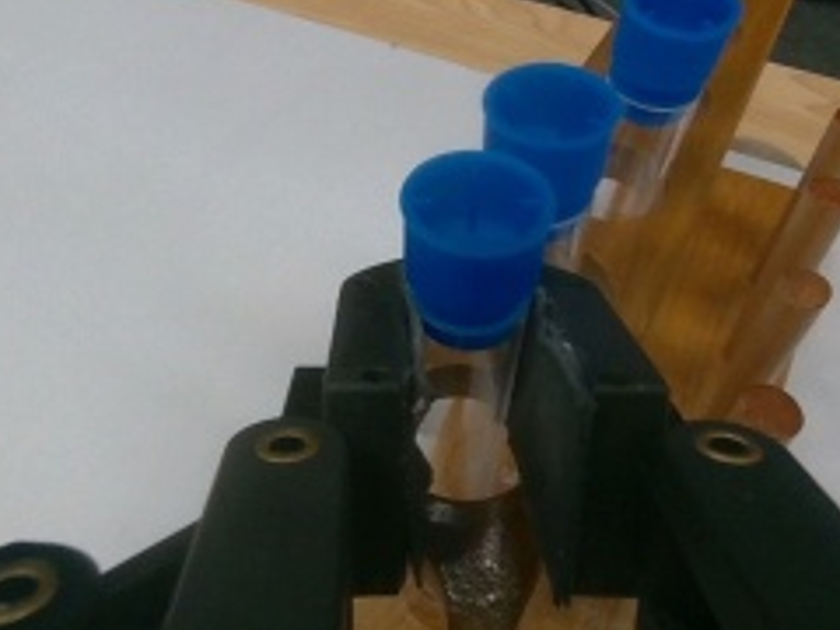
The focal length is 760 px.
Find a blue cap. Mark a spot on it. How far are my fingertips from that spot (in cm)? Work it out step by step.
Where the fingertips would meet: at (447, 334), depth ≈ 11.2 cm
Blue cap: at (474, 197), depth ≈ 7.0 cm
Ahead = object depth - fingertip depth = 7.0 - 11.2 = -4.2 cm
Right of the fingertips ≈ -0.1 cm
Down from the fingertips ≈ -1.5 cm
Total distance = √(ahead² + right² + down²) = √((-4.2)² + (-0.1)² + (-1.5)²) = 4.5 cm
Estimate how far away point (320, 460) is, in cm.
6.7
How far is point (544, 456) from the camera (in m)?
0.08
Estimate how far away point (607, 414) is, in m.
0.07
